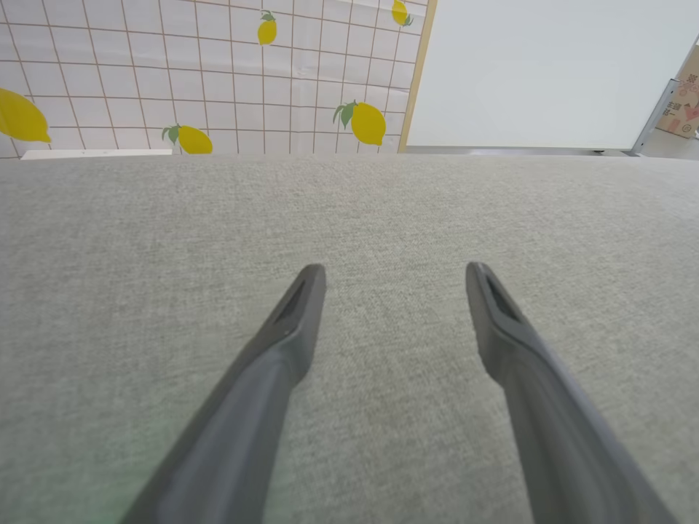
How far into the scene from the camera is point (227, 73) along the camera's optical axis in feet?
1.92

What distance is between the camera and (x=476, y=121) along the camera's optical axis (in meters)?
0.98

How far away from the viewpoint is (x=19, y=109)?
21.04 inches

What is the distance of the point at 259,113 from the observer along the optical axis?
25.13 inches

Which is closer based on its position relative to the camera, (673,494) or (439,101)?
(673,494)

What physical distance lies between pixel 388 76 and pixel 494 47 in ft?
1.33

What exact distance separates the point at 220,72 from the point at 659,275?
63.3cm

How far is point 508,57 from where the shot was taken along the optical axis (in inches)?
35.04

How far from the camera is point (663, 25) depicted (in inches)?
38.03

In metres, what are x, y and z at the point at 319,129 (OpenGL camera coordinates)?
(-0.059, 0.254, -0.688)

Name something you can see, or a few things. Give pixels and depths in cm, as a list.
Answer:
- lemon-patterned tiled wall (135, 65): 54.1 cm
- whiteboard (557, 65): 94.8 cm

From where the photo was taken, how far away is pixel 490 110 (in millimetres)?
976

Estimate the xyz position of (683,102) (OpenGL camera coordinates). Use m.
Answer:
(2.015, 0.963, -1.923)

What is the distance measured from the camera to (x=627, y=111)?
3.774 ft

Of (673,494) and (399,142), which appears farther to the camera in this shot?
(399,142)

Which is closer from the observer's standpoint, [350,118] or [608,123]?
[350,118]

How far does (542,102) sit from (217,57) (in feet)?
3.02

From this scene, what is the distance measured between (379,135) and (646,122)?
3.882 feet
